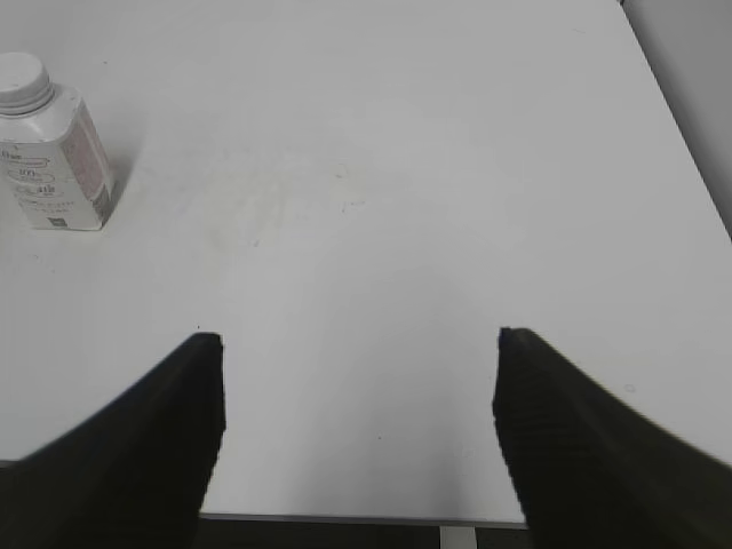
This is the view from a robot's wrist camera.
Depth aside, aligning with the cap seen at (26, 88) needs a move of 7.8 inches left and 0.9 inches up.
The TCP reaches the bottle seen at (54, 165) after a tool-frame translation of 7.8 inches left, 1.1 inches down and 10.6 inches forward.
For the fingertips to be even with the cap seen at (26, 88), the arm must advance 10.1 inches.
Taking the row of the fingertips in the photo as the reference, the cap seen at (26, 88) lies above it.
